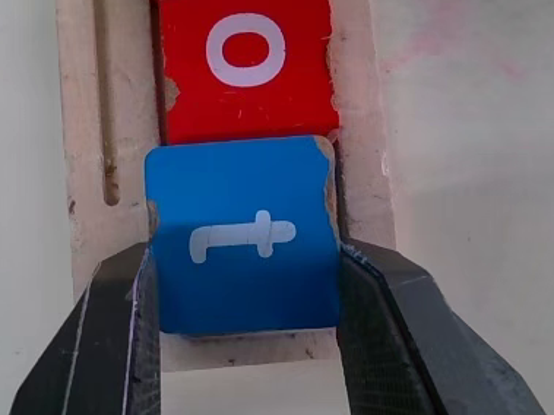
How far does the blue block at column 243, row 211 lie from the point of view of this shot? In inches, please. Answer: 3.5
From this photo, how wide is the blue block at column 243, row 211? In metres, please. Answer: 0.029
